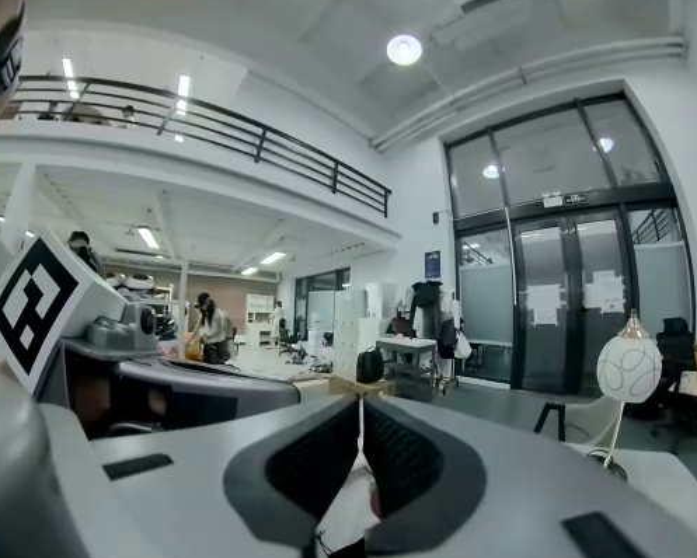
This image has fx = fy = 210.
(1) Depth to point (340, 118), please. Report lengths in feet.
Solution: About 11.6 feet.
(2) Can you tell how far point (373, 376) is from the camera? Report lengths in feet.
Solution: Estimated at 7.5 feet.
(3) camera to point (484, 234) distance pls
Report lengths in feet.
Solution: 9.8 feet or so.
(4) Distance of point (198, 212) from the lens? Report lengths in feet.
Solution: It's about 9.6 feet away.
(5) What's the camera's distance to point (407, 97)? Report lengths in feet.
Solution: Around 11.7 feet.
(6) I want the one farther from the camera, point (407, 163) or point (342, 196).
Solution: Farther: point (407, 163)
